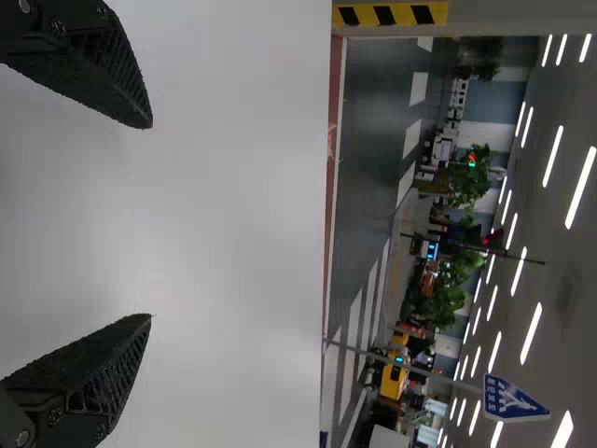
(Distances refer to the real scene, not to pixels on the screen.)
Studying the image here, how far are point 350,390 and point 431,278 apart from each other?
17.297 ft

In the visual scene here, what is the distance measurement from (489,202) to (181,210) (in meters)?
11.196

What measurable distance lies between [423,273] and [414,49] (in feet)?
20.944

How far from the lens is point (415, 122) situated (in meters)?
7.175

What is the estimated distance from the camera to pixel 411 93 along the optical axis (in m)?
6.287

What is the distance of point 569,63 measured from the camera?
7.007 meters

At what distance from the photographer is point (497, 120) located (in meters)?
10.492

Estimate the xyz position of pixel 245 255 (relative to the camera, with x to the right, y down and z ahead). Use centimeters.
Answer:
(-5.5, 3.7, 39.2)

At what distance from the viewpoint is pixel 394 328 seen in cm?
865.8

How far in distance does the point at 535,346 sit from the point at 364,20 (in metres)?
5.851

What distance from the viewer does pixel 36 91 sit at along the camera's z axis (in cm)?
18.0

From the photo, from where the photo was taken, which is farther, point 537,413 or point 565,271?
point 565,271

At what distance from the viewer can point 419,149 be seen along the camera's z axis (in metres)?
8.340

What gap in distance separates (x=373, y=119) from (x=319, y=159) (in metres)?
4.007

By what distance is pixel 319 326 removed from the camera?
695 mm

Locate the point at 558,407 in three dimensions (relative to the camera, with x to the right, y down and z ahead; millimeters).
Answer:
(3231, 2322, 4502)

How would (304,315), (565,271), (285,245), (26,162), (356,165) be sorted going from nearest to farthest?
(26,162)
(285,245)
(304,315)
(356,165)
(565,271)

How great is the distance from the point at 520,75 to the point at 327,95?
12036 millimetres

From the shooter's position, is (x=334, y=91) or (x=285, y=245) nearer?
(x=285, y=245)

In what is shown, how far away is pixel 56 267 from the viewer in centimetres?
20.6

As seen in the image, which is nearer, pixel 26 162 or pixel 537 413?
pixel 26 162

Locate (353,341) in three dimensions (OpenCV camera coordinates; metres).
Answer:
(0.838, 1.834, 5.557)

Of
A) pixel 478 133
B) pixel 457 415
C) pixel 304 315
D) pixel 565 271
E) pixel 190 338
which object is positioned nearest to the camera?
pixel 190 338
